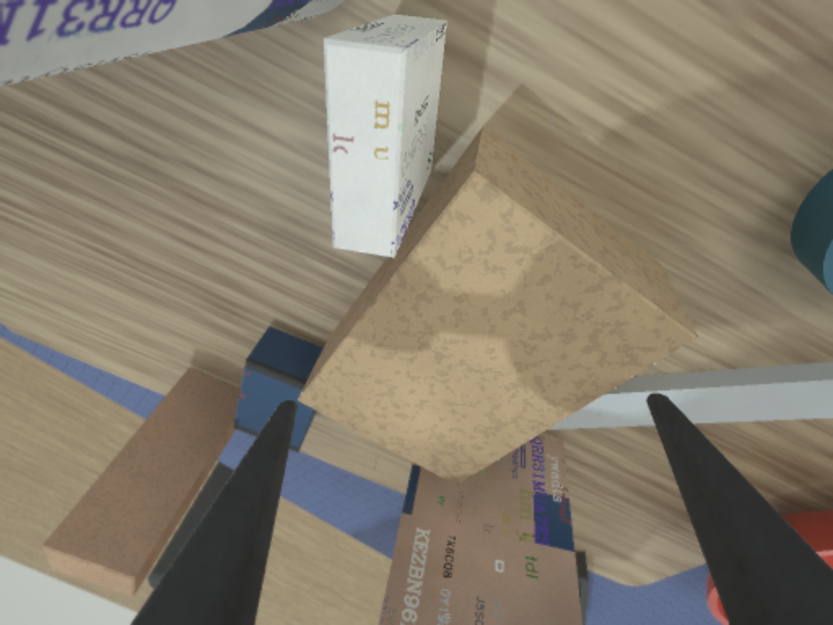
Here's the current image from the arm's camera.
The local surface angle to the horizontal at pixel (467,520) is 90 degrees.
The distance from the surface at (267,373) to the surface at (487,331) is 0.11m.
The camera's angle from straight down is 39 degrees.
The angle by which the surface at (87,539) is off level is 90 degrees.
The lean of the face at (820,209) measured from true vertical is 0 degrees.
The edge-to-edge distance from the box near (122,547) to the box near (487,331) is 0.08m.
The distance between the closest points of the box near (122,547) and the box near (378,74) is 0.16m.
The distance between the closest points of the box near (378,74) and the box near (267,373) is 0.10m.
